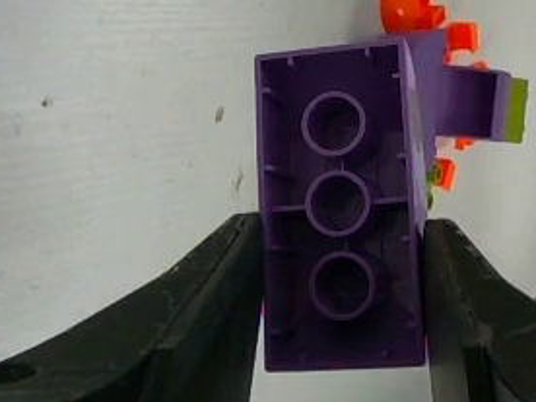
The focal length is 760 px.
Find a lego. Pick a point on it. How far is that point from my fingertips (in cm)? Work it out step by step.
Where the fingertips would meet: at (354, 233), depth ~ 14.9 cm
Lego: at (338, 119), depth ~ 15.8 cm
Ahead = object depth - fingertip depth = 15.8 - 14.9 = 0.9 cm
Right of the fingertips ~ -0.4 cm
Down from the fingertips ~ -2.3 cm
Total distance = sqrt(ahead**2 + right**2 + down**2) = sqrt(0.9**2 + (-0.4)**2 + (-2.3)**2) = 2.5 cm
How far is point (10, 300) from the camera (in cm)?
18.8
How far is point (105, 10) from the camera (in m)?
0.206
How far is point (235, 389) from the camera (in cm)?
11.5
